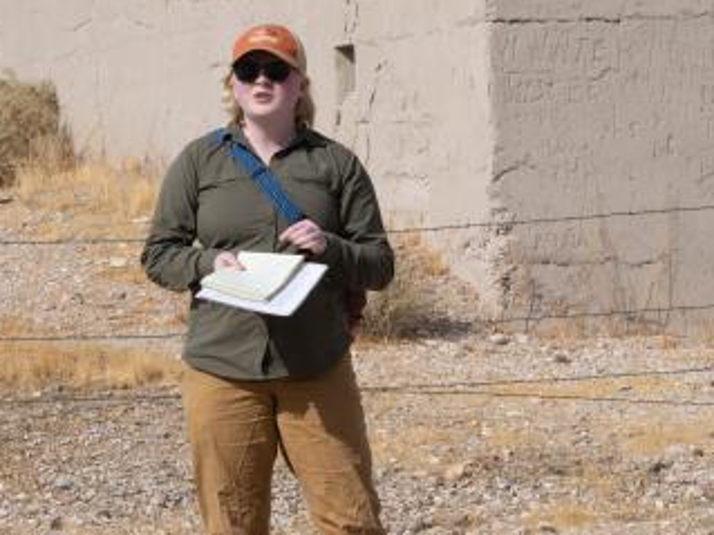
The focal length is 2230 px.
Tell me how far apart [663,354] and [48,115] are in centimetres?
842

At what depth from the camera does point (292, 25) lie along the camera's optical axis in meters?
15.0

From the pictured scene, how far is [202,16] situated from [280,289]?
1060 centimetres

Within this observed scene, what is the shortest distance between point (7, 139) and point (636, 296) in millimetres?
7123

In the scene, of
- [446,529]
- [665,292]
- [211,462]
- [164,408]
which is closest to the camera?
[211,462]

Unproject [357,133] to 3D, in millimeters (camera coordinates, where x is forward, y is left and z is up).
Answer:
(14005, 0, 842)

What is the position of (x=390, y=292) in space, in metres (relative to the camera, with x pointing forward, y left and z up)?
(12.29, -0.18, -0.14)

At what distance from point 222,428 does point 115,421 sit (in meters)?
4.24

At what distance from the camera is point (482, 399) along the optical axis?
10671 mm

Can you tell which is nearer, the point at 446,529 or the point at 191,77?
the point at 446,529

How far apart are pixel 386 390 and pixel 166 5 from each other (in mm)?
6839

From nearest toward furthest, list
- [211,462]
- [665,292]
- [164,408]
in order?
[211,462] → [164,408] → [665,292]

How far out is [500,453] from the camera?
965cm

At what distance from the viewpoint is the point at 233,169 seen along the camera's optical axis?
6.15m

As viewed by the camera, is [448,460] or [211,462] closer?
[211,462]

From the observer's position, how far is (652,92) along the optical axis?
12.7 m

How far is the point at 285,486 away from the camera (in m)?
9.41

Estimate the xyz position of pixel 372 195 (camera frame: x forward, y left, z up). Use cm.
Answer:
(626, -4, 20)

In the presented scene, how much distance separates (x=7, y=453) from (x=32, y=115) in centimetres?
919

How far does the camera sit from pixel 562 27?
12625mm

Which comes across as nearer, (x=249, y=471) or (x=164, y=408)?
(x=249, y=471)

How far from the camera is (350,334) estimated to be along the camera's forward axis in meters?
6.20

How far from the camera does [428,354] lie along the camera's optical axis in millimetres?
11794
